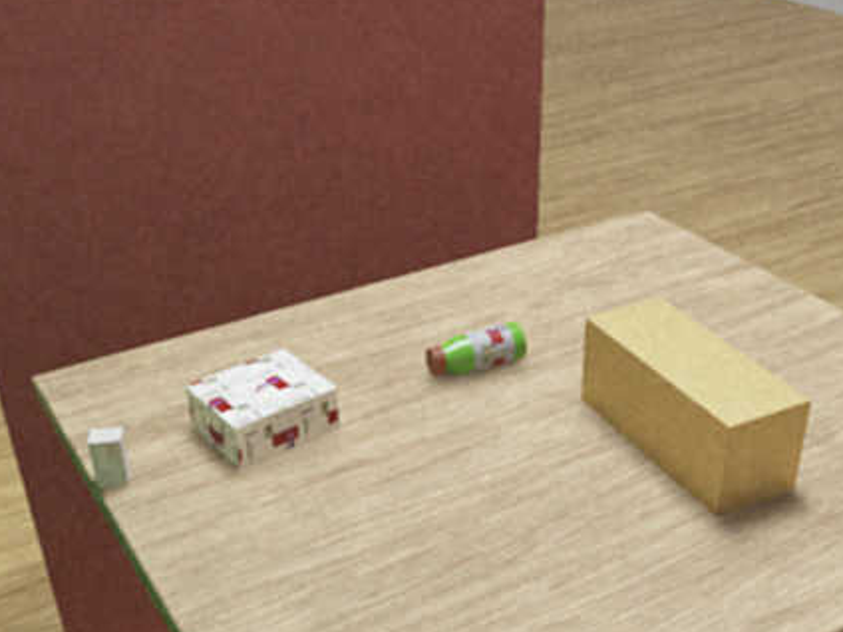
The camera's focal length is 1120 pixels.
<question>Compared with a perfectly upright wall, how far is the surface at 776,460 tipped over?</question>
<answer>0 deg.</answer>
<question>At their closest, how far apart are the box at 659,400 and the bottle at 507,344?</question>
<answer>9.2 cm.</answer>
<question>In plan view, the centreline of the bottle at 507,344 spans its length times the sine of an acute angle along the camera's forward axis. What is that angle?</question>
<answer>25 deg.</answer>
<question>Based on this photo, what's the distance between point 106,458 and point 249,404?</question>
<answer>14.2 cm.</answer>
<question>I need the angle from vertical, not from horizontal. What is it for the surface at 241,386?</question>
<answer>90 deg.</answer>
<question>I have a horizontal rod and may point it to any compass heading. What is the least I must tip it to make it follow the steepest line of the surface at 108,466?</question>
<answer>90 deg.</answer>
